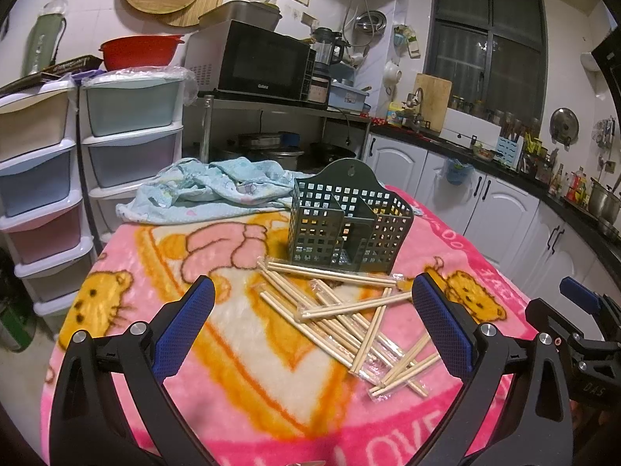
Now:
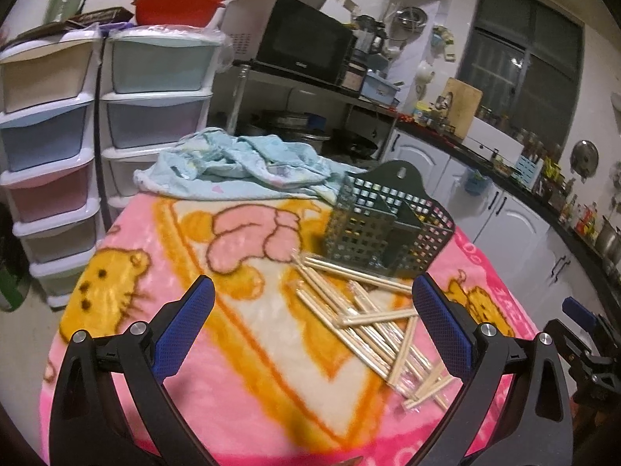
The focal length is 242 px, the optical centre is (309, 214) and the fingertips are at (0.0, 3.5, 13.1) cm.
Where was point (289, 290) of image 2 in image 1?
[254, 292]
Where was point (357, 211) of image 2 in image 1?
[307, 212]
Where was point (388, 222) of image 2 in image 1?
[339, 218]
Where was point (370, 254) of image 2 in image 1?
[330, 252]
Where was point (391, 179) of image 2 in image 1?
[342, 178]
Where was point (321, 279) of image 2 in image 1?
[284, 279]
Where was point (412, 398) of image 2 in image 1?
[379, 384]
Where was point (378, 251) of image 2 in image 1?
[338, 247]
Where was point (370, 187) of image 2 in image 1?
[322, 189]
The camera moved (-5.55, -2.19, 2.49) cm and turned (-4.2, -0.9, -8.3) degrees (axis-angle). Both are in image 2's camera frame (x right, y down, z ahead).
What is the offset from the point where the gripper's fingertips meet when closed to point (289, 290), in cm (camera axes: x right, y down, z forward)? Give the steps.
Match in image 1: (254, 292)
Lens distortion: too large to triangulate
Estimated depth ≈ 28.0 cm
Right of the camera ≈ -2.4 cm
Down from the camera ≈ 9.1 cm
Offset = (right, down, depth) − fingertips = (-2.4, 9.1, 28.0) − (0.0, 3.5, 13.1) = (-2.4, 5.6, 14.9) cm
Is that point where the fingertips would close? no
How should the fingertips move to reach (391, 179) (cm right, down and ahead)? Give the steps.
Match in image 1: (342, 178)
Lens distortion: too large to triangulate
Estimated depth ≈ 34.2 cm
Right of the camera ≈ 12.1 cm
Down from the camera ≈ -5.2 cm
Offset = (right, down, depth) − fingertips = (12.1, -5.2, 34.2) − (0.0, 3.5, 13.1) = (12.1, -8.7, 21.1) cm
Is that point where the fingertips would close? no
